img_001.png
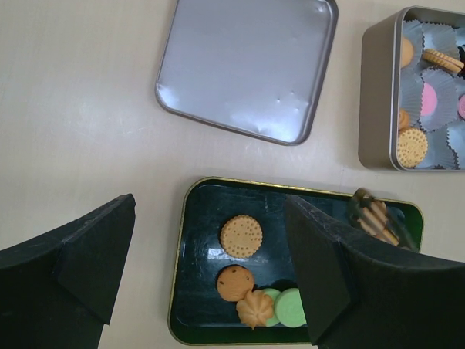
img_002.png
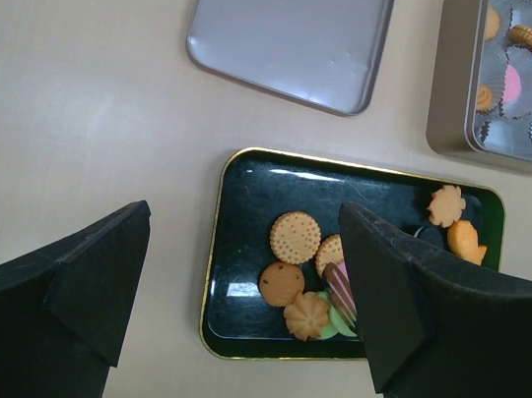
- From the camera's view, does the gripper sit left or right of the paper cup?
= left
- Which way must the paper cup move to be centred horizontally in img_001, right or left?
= left
